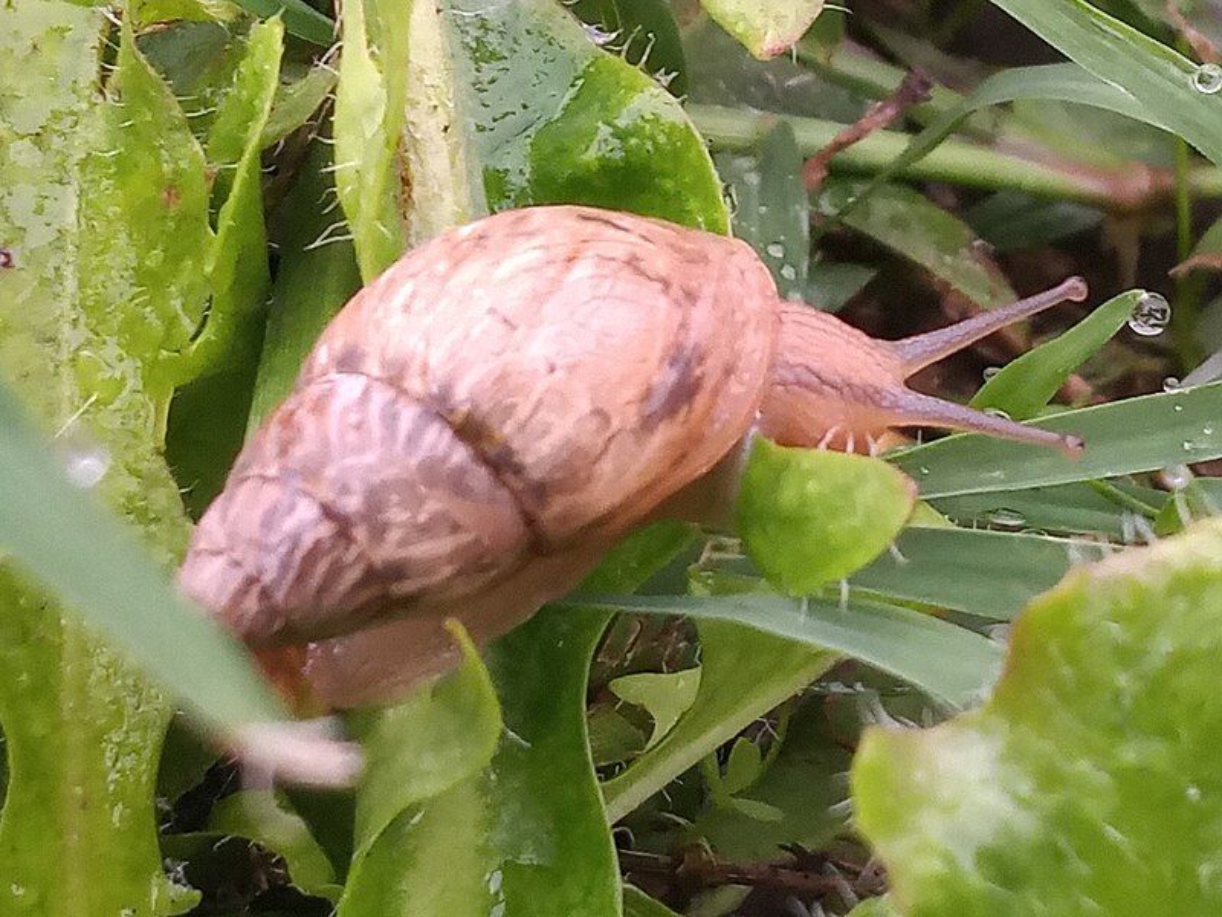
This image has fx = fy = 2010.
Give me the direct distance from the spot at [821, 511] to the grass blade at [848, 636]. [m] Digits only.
0.008
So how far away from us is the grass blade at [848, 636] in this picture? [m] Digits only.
0.129
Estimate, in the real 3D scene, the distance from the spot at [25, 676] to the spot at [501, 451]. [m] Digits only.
0.035
